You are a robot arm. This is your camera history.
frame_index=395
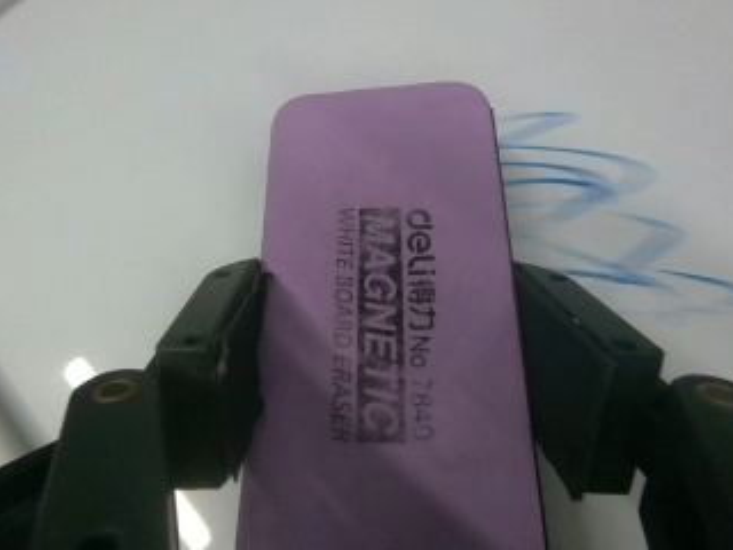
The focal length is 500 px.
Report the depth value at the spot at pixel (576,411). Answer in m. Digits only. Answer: 0.072
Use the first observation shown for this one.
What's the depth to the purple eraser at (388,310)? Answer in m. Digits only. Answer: 0.083
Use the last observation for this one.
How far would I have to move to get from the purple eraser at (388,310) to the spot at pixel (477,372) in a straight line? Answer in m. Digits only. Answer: 0.017
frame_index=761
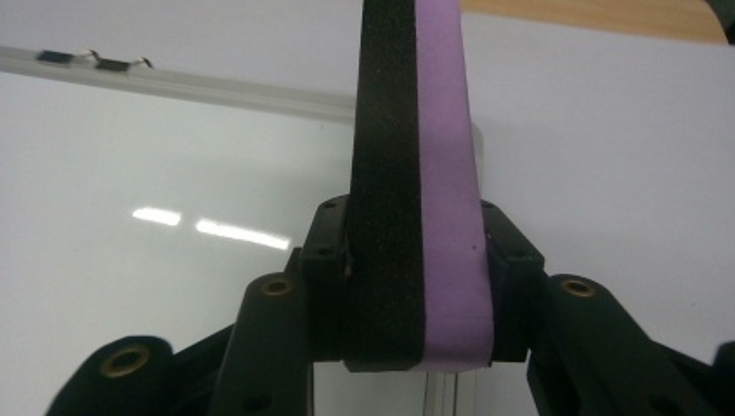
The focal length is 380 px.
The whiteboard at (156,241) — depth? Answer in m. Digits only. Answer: 0.159
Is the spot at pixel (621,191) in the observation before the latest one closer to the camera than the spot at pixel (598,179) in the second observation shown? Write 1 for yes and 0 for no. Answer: 1
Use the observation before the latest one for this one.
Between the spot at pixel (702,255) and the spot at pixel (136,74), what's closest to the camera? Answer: spot at pixel (702,255)
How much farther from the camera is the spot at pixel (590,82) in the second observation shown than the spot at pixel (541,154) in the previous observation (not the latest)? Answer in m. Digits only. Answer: 0.087
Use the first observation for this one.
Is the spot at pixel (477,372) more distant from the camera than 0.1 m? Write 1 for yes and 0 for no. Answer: 0
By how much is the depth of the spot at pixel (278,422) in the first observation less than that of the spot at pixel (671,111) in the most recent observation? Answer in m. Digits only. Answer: 0.139
